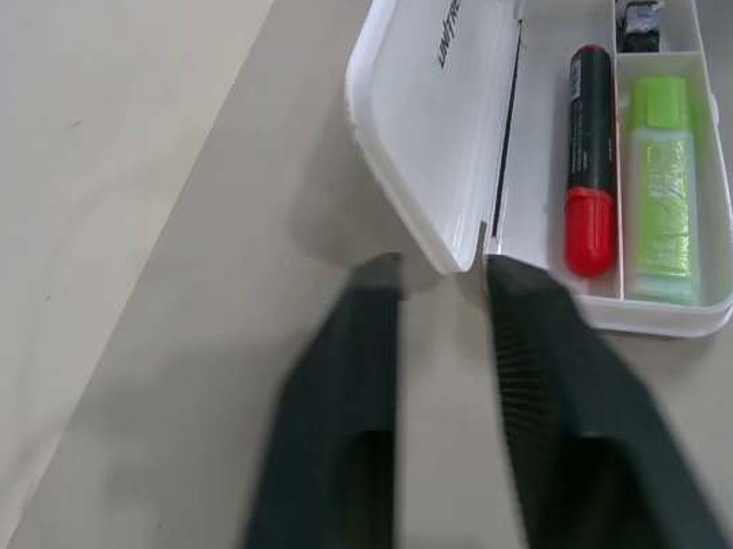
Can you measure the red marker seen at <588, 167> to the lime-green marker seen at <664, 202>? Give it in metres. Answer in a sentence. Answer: Measured in 3D, the distance from the red marker seen at <588, 167> to the lime-green marker seen at <664, 202> is 0.032 metres.
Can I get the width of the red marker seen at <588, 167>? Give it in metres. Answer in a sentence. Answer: Edge to edge, the red marker seen at <588, 167> spans 0.019 metres.
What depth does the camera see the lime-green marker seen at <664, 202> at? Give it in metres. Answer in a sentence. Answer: Measured from the camera, the lime-green marker seen at <664, 202> is 0.202 metres away.
